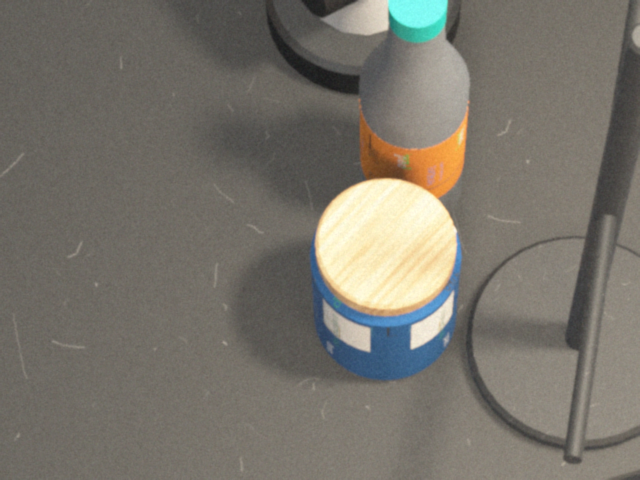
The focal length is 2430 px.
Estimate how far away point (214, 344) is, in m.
1.413
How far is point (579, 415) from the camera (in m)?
1.148
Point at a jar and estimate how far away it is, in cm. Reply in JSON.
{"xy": [385, 279], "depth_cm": 130.3}
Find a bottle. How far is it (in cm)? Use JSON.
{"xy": [415, 103], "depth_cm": 129.4}
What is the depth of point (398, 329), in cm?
132.0
